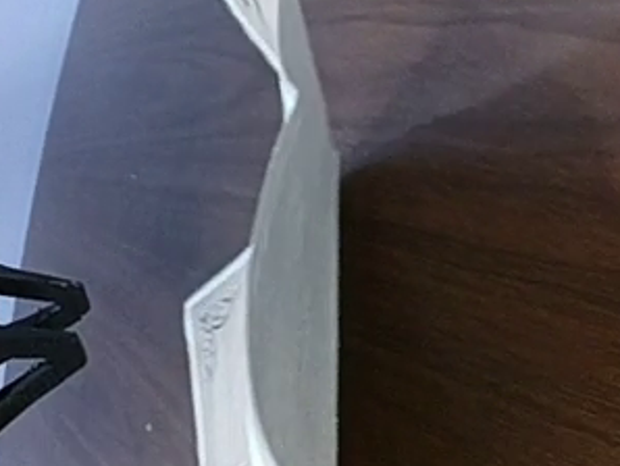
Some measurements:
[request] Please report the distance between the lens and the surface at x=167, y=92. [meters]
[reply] 0.395 meters
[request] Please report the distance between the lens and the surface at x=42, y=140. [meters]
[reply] 0.704 meters
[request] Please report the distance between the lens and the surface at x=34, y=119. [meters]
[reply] 0.693 meters
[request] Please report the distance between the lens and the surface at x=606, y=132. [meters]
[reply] 0.159 meters
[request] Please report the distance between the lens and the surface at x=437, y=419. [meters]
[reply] 0.191 meters
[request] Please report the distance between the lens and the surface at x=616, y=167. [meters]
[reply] 0.156 meters
